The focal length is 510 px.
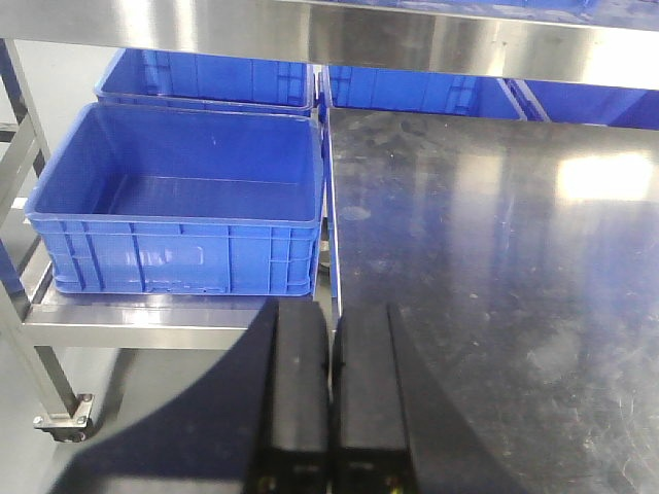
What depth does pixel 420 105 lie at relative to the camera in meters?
1.162

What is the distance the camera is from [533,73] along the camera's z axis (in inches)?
20.36

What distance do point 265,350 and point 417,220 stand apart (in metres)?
0.337

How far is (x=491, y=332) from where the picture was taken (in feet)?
1.116

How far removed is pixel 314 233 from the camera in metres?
0.763

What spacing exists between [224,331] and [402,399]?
0.743 metres

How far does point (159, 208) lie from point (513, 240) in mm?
731

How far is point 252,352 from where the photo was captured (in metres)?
0.095

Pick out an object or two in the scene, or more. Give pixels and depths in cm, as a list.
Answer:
- blue bin (174, 196): 100.9 cm

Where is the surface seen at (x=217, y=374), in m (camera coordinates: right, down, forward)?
(-0.017, 0.026, 0.087)

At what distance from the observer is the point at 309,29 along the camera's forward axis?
0.467 metres

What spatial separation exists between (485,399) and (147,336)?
61.0cm

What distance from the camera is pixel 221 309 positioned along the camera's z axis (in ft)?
2.680

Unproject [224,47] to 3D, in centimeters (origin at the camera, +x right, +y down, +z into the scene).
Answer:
(-8.5, -16.3, 47.6)

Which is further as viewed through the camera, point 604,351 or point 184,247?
point 184,247

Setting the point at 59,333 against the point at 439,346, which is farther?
the point at 59,333

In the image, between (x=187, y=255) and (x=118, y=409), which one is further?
(x=118, y=409)

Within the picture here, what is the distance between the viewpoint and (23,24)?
17.90 inches
